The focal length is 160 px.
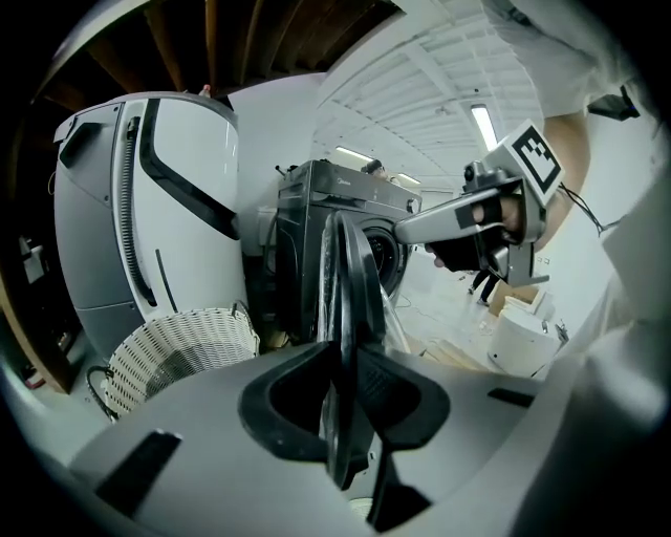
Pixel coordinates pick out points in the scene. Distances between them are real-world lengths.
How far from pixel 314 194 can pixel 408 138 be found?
371.6 cm

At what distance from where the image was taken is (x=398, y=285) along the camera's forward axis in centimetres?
84.8

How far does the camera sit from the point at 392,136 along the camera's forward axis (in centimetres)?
271.6

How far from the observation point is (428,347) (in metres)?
1.190

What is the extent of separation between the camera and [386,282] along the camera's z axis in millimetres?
799

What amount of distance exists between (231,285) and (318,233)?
35.8 centimetres

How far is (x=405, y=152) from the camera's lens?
10.732 ft

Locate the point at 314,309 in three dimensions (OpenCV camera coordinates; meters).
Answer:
(-0.098, 0.161, 0.590)

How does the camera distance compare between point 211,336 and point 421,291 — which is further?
point 421,291

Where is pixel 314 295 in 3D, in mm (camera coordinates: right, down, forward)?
(-92, 98, 562)

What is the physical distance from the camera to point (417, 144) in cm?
276.4

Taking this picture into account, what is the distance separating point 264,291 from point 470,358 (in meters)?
1.891

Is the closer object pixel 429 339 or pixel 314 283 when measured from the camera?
pixel 314 283

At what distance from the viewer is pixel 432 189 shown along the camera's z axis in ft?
16.530

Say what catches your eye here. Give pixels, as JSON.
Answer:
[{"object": "tall white appliance", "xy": [147, 198]}]

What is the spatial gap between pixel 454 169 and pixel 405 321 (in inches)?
170.71

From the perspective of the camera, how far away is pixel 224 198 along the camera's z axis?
40.9 centimetres

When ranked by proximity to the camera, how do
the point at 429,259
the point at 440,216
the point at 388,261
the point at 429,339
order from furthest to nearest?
the point at 429,259, the point at 429,339, the point at 388,261, the point at 440,216
